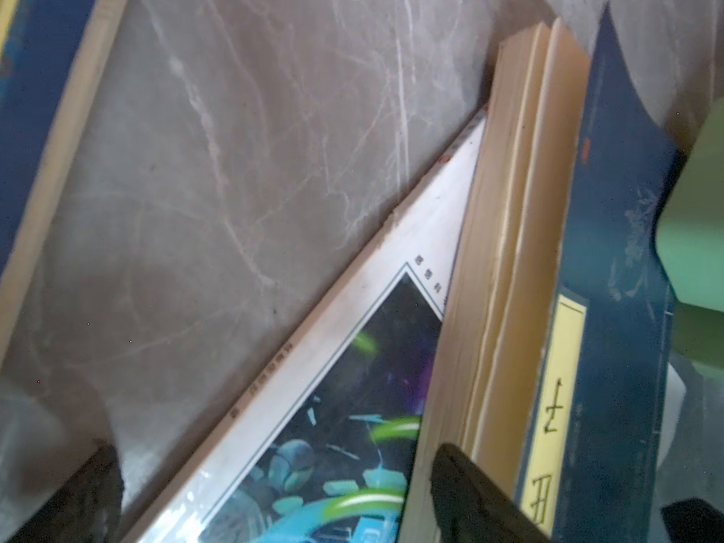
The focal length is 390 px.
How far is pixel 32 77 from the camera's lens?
2.22 inches

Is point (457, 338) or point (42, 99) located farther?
point (457, 338)

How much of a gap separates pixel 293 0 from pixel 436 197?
0.235ft

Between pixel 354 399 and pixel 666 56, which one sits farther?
pixel 666 56

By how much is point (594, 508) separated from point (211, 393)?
0.152 meters

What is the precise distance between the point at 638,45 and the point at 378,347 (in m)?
0.184

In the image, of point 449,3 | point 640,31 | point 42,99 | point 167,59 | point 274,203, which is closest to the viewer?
point 42,99

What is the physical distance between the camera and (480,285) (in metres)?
0.135

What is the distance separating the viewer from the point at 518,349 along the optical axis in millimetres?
129

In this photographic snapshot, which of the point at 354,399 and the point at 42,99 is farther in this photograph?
the point at 354,399

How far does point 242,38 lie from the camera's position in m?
0.097

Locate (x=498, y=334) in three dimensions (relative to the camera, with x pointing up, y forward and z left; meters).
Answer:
(-0.017, 0.128, -0.038)

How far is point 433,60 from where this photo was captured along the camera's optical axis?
136 mm

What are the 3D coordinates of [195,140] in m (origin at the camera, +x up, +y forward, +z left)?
(0.032, 0.093, 0.043)

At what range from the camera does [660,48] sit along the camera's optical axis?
8.43 inches

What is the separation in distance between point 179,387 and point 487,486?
7.4 centimetres

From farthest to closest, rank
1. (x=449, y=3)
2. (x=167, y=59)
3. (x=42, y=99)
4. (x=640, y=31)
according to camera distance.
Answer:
(x=640, y=31) > (x=449, y=3) > (x=167, y=59) > (x=42, y=99)

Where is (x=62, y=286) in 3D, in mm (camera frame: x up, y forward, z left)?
(-4, 79, 70)

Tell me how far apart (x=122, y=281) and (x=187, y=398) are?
35 millimetres

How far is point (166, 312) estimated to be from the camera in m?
0.094

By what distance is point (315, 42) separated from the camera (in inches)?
4.32

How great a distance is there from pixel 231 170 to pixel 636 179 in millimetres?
163

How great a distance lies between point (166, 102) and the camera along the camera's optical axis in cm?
8.8
